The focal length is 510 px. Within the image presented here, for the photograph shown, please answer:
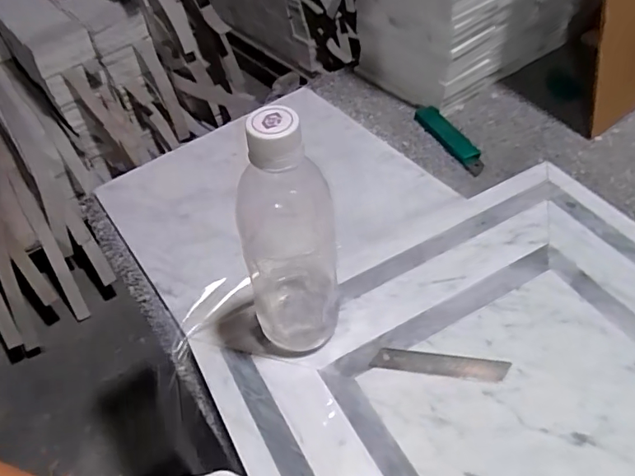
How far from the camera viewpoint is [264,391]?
0.397m

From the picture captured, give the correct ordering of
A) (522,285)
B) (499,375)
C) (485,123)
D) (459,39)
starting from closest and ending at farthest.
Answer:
(499,375) < (522,285) < (459,39) < (485,123)

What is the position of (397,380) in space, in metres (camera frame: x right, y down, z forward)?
(0.060, 0.108, 0.398)

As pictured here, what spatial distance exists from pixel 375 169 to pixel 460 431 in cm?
29.3

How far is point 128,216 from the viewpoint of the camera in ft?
1.841

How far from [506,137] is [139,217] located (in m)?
0.434

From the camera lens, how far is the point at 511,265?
1.531 ft

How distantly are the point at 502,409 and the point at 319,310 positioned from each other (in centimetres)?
14.9

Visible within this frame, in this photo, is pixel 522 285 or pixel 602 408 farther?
pixel 522 285

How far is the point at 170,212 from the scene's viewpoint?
56.0 centimetres

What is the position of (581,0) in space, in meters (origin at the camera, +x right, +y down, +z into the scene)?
(0.350, -0.317, 0.703)

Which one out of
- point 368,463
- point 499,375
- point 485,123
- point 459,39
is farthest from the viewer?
point 485,123

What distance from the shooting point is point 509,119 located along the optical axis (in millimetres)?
644

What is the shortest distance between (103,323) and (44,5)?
3.286 feet

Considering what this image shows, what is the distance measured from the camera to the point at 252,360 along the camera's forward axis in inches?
16.20

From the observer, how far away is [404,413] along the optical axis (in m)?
0.382

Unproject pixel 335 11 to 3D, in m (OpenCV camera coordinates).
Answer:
(0.057, -0.733, 1.656)

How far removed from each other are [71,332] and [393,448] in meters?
1.354

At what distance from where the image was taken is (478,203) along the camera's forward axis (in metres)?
0.523

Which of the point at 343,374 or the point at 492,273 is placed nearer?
the point at 343,374

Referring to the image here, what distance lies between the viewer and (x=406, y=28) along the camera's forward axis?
0.619 m

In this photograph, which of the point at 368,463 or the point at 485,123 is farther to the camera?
the point at 485,123

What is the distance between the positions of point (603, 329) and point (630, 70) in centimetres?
33.7
